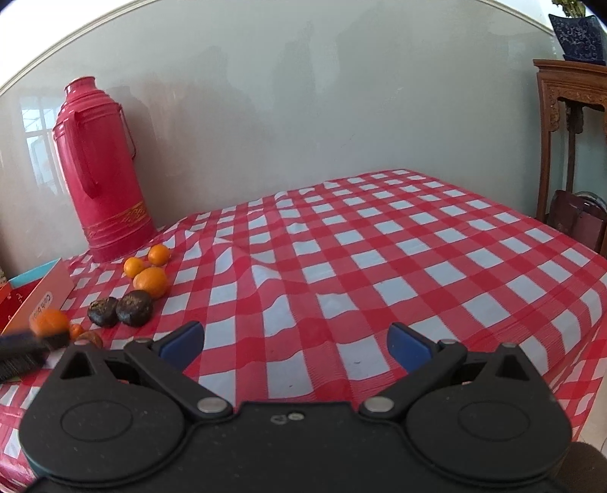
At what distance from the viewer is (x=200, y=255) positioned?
387 mm

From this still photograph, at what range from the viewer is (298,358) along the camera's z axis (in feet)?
0.624

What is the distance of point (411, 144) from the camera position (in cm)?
61.7

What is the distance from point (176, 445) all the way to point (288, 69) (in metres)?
0.632

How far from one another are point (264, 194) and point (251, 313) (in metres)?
0.405

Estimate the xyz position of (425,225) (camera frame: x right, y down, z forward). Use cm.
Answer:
(16.7, -4.2, 33.9)

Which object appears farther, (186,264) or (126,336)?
(186,264)

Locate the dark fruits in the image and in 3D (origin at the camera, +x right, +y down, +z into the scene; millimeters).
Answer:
(135,308), at (-167, 52, 253)

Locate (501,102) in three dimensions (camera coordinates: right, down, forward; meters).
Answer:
(0.628, -0.477, 0.598)

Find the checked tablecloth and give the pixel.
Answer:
(379, 247)

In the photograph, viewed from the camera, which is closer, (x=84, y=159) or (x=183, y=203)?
(x=84, y=159)

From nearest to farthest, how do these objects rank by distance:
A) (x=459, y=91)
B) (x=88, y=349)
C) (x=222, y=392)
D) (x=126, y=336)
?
1. (x=88, y=349)
2. (x=222, y=392)
3. (x=126, y=336)
4. (x=459, y=91)

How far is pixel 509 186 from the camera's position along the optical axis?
0.726 m

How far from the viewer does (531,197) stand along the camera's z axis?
0.766 metres

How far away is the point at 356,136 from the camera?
0.590 meters

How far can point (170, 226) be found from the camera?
0.535 m

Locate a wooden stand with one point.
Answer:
(573,125)

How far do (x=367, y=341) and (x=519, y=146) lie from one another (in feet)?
3.121

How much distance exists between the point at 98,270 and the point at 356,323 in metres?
0.454

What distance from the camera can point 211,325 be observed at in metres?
0.245
